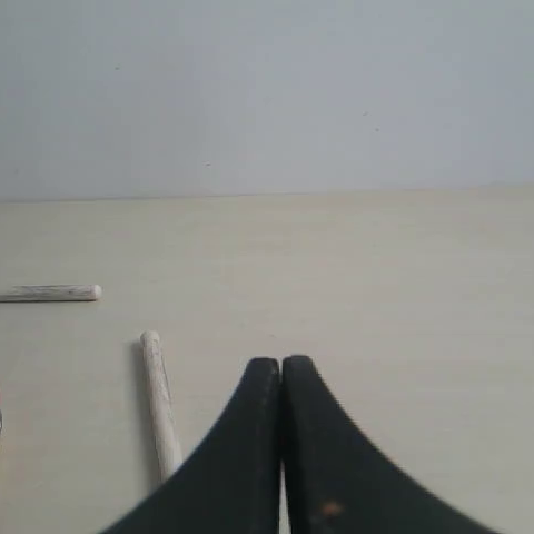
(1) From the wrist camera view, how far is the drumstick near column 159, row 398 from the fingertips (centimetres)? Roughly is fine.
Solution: 29 cm
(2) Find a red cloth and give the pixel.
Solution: No red cloth visible
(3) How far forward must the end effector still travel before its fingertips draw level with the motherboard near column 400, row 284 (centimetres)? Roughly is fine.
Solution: Motherboard not found
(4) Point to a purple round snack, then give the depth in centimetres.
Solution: Not in the image
